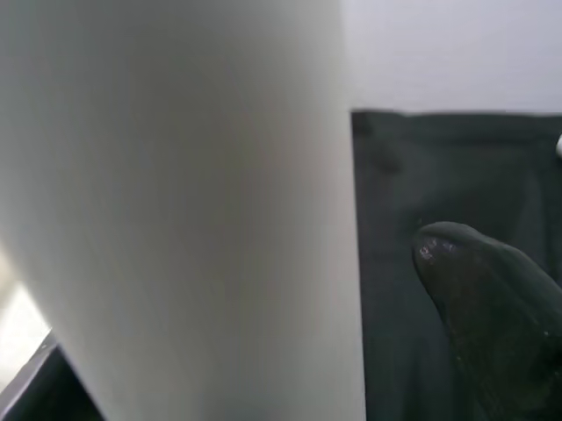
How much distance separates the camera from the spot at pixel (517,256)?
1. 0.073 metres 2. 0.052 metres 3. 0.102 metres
1
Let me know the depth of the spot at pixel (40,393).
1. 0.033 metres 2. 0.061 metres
2
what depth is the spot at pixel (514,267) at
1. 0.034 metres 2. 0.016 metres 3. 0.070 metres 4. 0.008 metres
3
